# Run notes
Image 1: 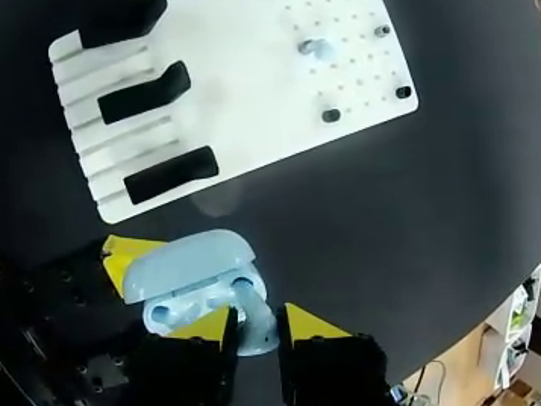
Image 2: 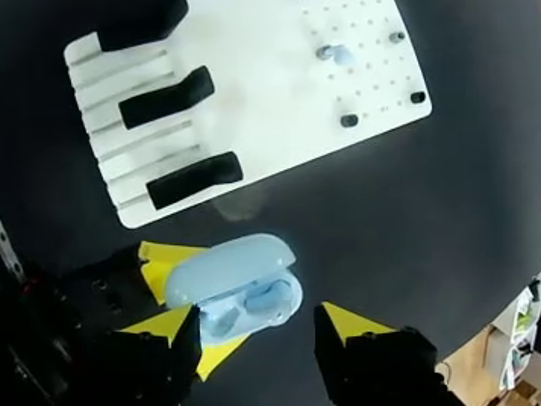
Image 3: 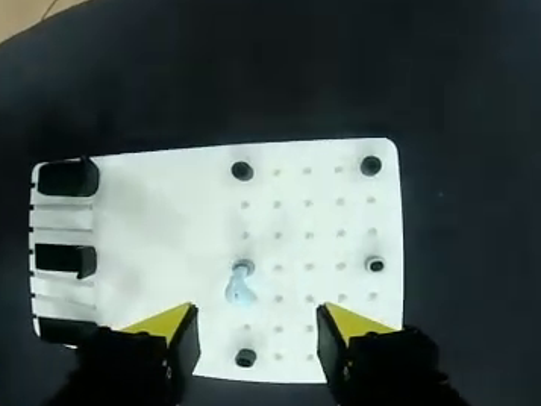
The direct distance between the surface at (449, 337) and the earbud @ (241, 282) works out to 15 centimeters.
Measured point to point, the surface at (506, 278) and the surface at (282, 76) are 22 centimeters apart.
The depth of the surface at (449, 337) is 18 centimeters.
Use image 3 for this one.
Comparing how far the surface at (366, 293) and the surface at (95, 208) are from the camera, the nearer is the surface at (366, 293).
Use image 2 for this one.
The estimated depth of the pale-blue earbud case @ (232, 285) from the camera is 11 centimeters.
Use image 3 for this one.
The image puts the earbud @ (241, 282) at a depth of 18 centimeters.
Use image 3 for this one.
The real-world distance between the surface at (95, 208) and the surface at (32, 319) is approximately 14 centimeters.
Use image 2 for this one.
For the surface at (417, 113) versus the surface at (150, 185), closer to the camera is the surface at (150, 185).
